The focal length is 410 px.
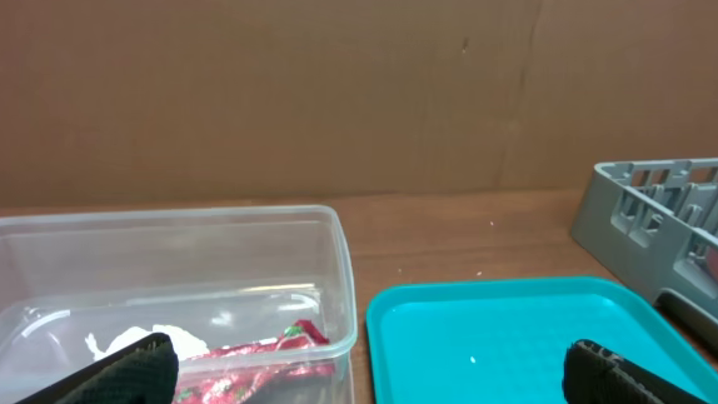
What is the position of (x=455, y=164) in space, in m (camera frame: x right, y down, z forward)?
(0.157, -0.060, 0.652)

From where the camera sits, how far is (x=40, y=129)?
0.559 metres

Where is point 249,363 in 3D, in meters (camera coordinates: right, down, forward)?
(-0.066, 0.097, 0.243)

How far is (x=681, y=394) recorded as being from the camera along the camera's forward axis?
6.4 centimetres

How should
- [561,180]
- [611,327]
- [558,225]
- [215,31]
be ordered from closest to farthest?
[611,327]
[215,31]
[558,225]
[561,180]

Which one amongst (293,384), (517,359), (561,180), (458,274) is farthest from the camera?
(561,180)

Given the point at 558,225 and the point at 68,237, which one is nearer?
the point at 68,237

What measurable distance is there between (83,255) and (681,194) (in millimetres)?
756

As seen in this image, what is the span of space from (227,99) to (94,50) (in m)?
0.164

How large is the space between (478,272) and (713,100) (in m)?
0.531

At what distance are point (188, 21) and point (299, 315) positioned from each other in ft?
1.262

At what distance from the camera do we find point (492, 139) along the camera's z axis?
63.9cm

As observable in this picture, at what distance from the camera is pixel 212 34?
0.523 metres

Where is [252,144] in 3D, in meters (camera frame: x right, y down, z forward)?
(-0.155, -0.083, 0.600)

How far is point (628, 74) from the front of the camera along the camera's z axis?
0.611m

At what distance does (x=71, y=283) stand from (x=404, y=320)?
0.332m

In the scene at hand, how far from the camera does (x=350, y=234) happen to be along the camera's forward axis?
558 millimetres

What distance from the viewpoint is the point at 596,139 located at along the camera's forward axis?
0.658 metres

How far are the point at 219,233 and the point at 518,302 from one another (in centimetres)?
32.4

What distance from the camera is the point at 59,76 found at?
53.0 centimetres

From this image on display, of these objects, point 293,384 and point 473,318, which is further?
point 473,318

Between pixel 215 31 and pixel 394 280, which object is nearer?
pixel 394 280

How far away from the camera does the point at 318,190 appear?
2.124ft
